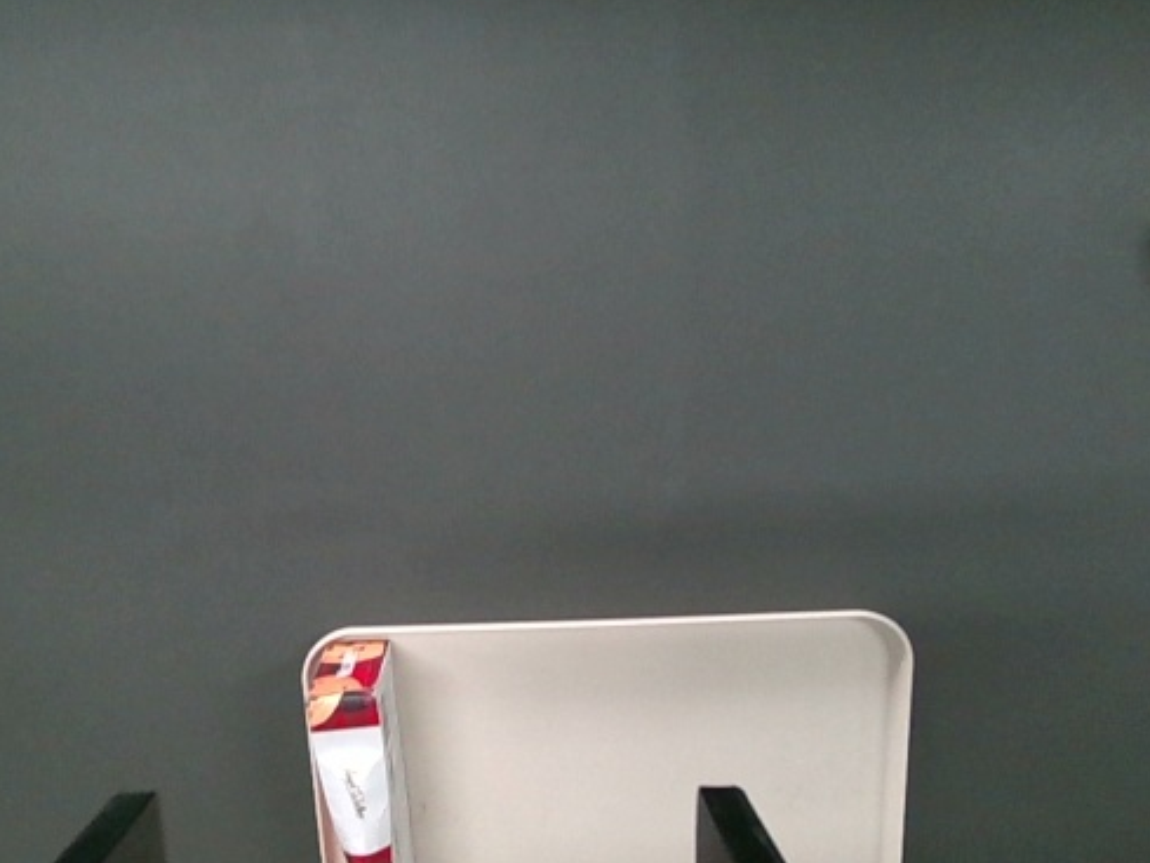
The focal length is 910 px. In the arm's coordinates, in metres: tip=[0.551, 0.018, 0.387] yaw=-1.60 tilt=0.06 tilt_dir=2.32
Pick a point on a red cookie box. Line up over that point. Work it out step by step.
Red cookie box: pixel (365, 843)
Spot straight below the gripper: (495, 453)
Offset right in the picture ≈ -0.072 m
Offset up in the picture ≈ -0.209 m
Picture right, in the arm's axes = (cos(yaw), sin(yaw)) = (cos(-1.60), sin(-1.60)) = (-0.029, -1.000)
Picture up, in the arm's axes = (-sin(yaw), cos(yaw)) = (1.000, -0.029)
Move = offset right * picture right + offset up * picture up = -0.072 * (-0.029, -1.000) + (-0.209) * (1.000, -0.029) = (-0.207, 0.078) m
Target = tip + move = (0.551, 0.018) + (-0.207, 0.078) = (0.344, 0.096) m
Length of the move = sqrt((-0.207)^2 + 0.078^2) = 0.221 m
Lined up before the move (within 0.02 m)? 0.221 >= 0.02, so no
